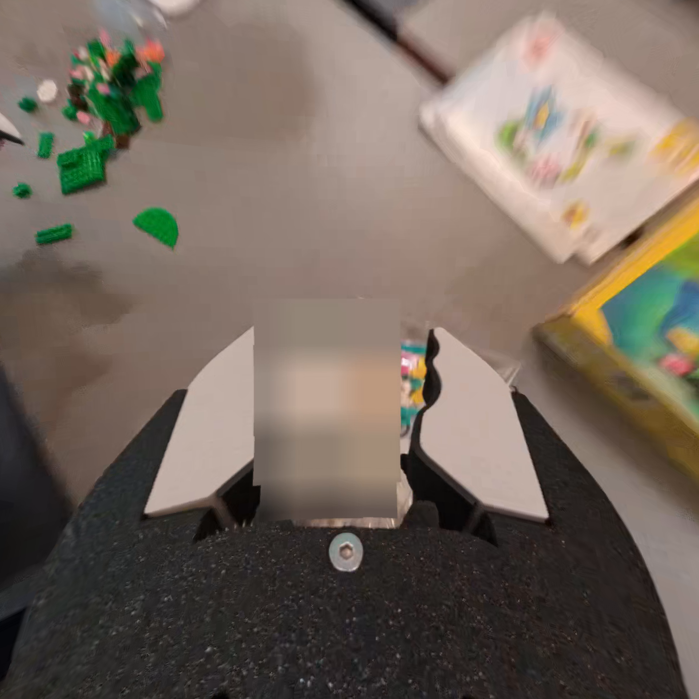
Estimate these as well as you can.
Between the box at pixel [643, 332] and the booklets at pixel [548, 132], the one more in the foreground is the box.
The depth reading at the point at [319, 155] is 30.6 centimetres.
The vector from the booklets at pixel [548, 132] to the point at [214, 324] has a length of 36.3 centimetres.
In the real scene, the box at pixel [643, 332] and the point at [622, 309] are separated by 1.8 centimetres, point to point.
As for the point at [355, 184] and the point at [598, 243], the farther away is the point at [355, 184].
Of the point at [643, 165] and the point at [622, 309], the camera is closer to the point at [622, 309].
